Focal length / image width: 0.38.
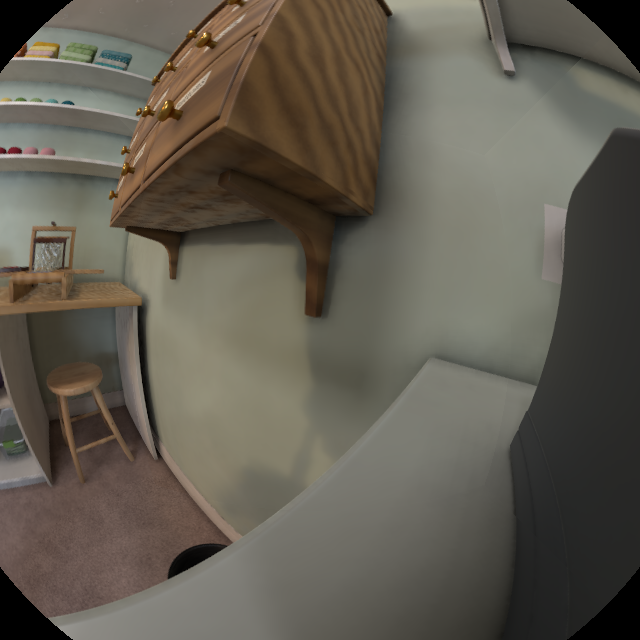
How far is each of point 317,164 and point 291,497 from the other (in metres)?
0.512

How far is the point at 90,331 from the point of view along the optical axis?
0.960 m

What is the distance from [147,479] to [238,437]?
2.681ft

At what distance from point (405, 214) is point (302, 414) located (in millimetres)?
301

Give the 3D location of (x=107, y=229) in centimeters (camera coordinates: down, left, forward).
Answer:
(-50.6, 118.8, 92.8)

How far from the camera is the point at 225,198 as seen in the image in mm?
244

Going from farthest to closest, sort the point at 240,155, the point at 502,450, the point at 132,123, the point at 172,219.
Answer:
the point at 132,123
the point at 172,219
the point at 240,155
the point at 502,450

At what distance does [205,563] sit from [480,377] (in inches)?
8.89

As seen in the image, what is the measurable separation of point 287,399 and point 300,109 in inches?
14.13

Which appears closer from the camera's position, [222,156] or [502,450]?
[502,450]

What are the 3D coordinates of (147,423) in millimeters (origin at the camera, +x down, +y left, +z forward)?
(463, 772, 831)

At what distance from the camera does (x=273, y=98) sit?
0.366ft

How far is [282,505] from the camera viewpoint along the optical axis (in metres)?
0.399

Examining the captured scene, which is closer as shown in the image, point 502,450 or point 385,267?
point 502,450

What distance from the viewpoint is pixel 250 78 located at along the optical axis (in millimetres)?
93

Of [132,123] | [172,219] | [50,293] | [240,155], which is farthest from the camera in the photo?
[132,123]

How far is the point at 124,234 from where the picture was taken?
3.362ft

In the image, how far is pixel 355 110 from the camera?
0.600 feet

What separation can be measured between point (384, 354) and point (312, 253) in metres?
0.141

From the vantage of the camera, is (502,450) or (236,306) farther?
(236,306)

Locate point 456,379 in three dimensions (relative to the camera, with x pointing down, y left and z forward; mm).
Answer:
(48, -110, 172)

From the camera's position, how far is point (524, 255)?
0.170 metres

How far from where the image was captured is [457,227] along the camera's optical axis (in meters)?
0.208
